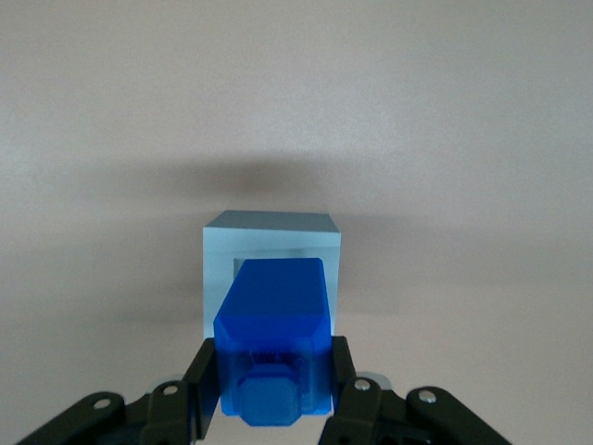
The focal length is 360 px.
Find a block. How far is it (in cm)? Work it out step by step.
Pixel: (272, 324)
Opposite edges: (215, 344), (331, 340)
Apparent size = √((331 − 215)² + (344 − 340)²) = 116 px
Physical size ≈ 4.4 cm
Distance = focal length × physical size / apparent size = 360 × 4.4 / 116 = 13.7 cm
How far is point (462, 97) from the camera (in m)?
0.302
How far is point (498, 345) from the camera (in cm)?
34.0
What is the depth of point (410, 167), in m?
0.310
